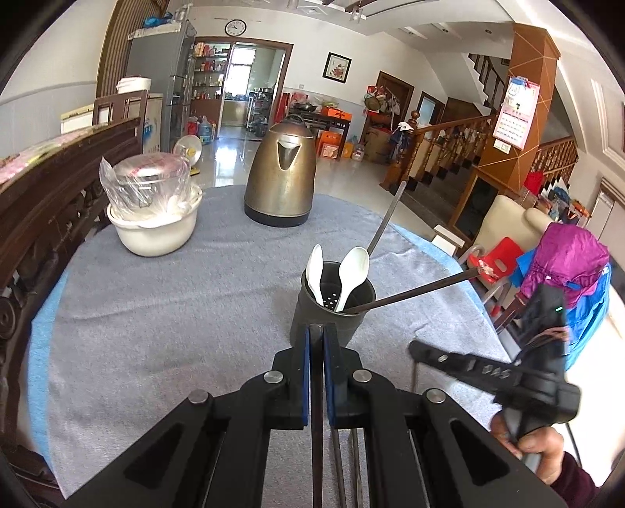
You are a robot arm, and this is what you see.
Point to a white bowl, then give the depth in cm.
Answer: (156, 234), 31.2cm
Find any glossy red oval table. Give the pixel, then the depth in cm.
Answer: I can't find the glossy red oval table in this picture.
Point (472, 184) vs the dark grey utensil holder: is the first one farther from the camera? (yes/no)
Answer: Yes.
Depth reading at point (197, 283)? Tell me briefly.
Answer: From the lens, point (197, 283) is about 33.5cm away.
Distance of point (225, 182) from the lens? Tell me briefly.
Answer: The distance from the camera to point (225, 182) is 216.0cm.
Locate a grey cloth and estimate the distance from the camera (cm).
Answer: (163, 312), 27.8cm
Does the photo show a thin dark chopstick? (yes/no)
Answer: Yes.
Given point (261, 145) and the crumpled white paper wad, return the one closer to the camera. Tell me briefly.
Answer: I don't see the crumpled white paper wad anywhere in the frame.
